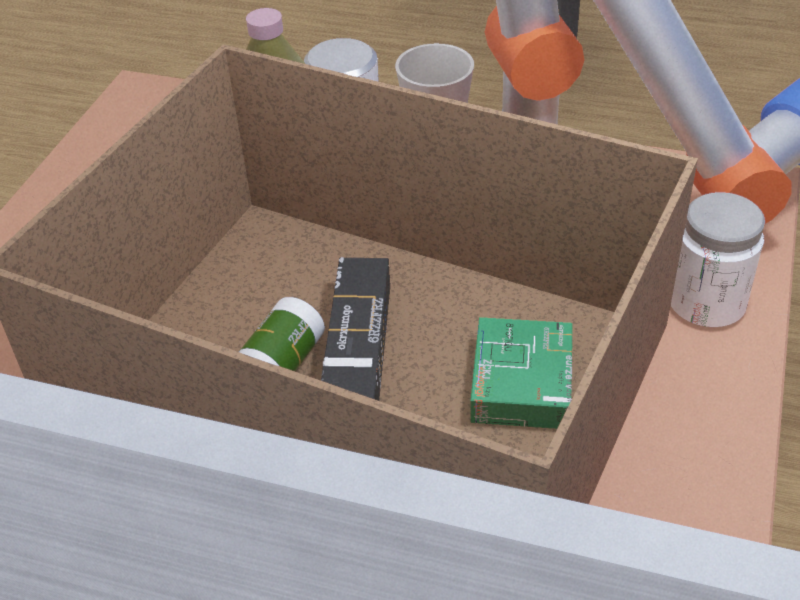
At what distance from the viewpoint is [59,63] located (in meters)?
2.548

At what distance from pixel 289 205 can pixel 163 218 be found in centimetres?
14.1

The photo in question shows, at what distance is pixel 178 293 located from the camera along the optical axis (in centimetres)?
94.8

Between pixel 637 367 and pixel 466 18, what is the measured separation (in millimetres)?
1950

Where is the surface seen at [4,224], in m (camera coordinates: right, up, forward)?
(-0.369, 0.070, 1.029)

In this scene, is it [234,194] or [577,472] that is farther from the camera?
[234,194]

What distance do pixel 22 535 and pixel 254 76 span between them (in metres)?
0.539

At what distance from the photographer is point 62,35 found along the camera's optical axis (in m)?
2.638

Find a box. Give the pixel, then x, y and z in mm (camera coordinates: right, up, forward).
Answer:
(522, 373), at (92, -55, 831)

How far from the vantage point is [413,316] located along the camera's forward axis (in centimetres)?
91.7

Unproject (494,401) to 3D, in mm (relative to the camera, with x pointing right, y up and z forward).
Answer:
(70, -75, 813)

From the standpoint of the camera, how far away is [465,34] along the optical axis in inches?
101.18

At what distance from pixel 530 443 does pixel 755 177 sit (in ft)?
0.938

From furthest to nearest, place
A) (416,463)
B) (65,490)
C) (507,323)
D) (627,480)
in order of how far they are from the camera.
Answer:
(507,323), (627,480), (416,463), (65,490)

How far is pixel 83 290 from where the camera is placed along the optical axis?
0.832 meters

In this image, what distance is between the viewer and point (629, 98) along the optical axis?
92.86 inches

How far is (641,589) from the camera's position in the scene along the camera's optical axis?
1.168 feet

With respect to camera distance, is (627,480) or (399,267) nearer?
(627,480)
